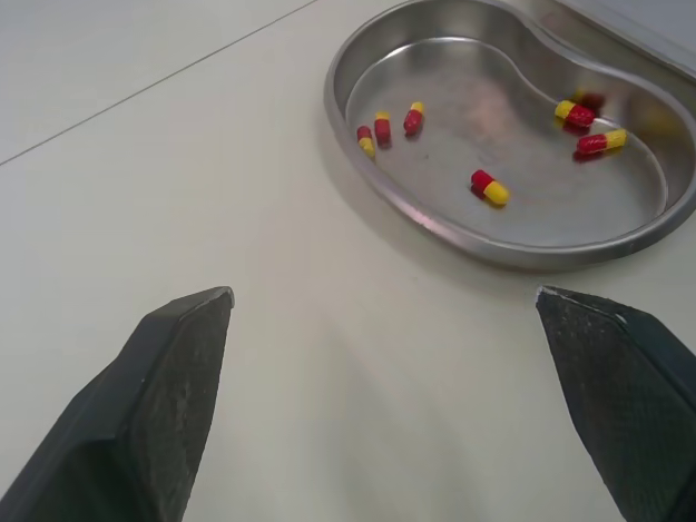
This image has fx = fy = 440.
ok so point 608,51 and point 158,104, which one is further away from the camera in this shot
Point 158,104.
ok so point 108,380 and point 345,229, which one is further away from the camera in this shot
Point 345,229.
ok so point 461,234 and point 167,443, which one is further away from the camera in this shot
Point 461,234.
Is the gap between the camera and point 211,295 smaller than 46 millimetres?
No.
